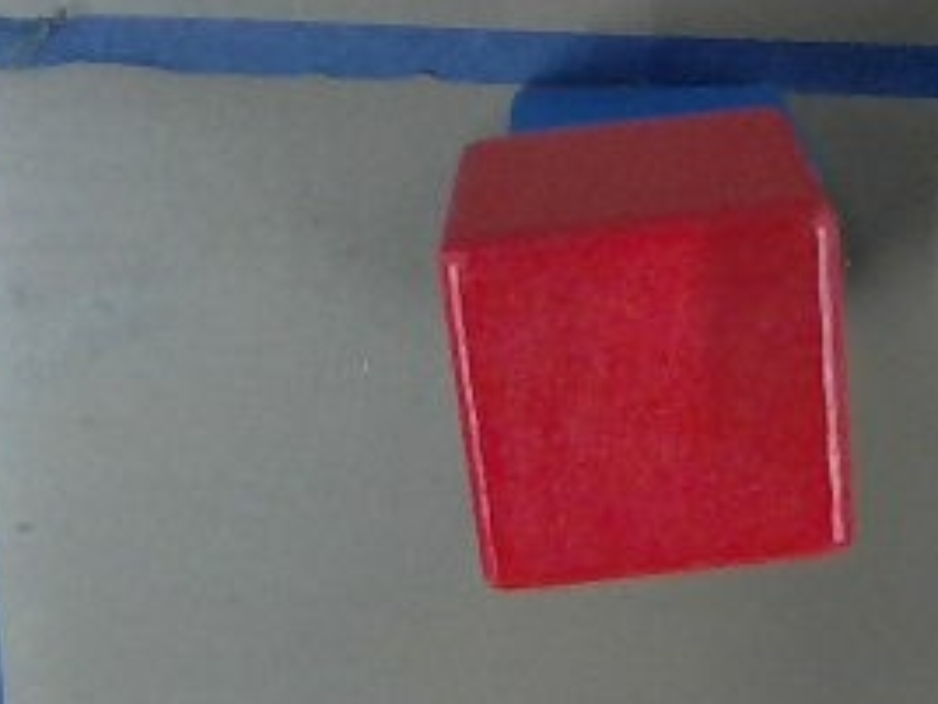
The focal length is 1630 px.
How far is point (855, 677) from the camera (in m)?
0.332
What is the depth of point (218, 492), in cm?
31.0
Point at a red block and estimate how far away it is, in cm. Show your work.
Location: (638, 271)
Opposite edges: (457, 368), (843, 325)
Span in pixels = sqrt((843 - 457)^2 + (368 - 325)^2) = 388 px
Physical span: about 4.9 cm
Depth = focal length * physical span / span in pixels = 1630 * 4.9 / 388 = 20.6 cm
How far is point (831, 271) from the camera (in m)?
0.206
